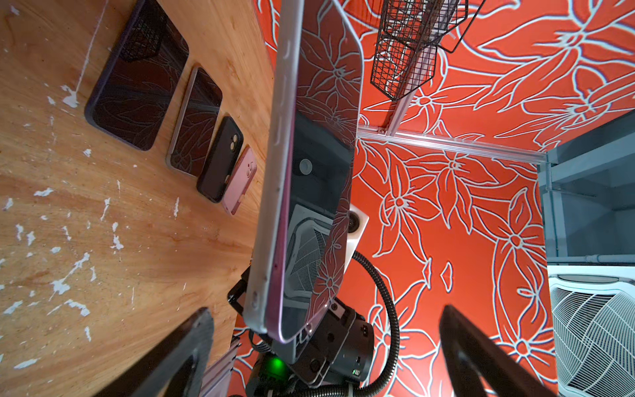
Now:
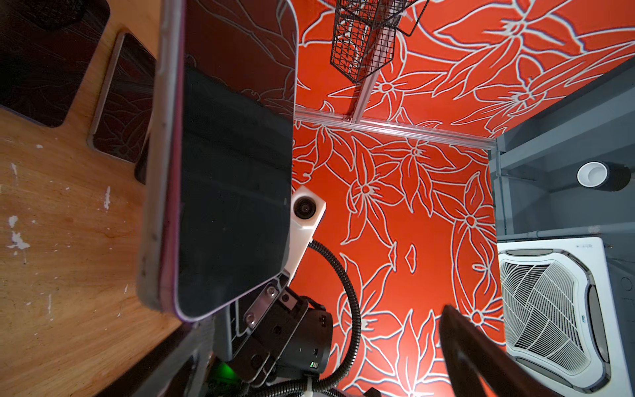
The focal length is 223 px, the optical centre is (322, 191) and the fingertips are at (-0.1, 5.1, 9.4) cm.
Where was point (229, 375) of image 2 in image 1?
[278, 372]
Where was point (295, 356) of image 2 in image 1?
[339, 362]
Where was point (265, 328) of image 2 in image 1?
[319, 335]
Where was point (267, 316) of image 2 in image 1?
[321, 324]
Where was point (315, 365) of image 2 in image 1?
[357, 372]
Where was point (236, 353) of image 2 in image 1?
[298, 357]
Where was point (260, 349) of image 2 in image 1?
[317, 354]
